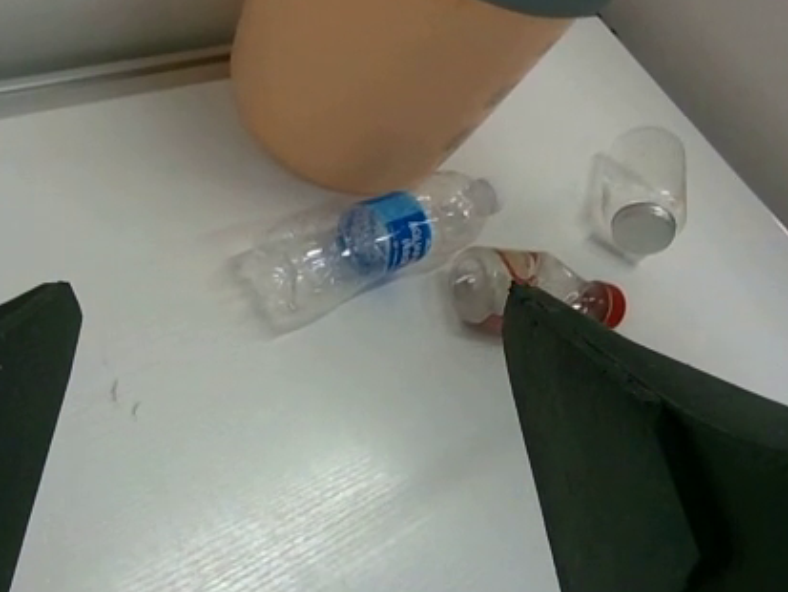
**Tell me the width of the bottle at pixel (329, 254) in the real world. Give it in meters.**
About 0.058 meters

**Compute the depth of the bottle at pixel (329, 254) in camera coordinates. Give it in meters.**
About 0.566 meters

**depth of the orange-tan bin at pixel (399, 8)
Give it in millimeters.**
About 445 millimeters

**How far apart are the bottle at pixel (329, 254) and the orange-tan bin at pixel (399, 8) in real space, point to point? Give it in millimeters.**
About 200 millimeters

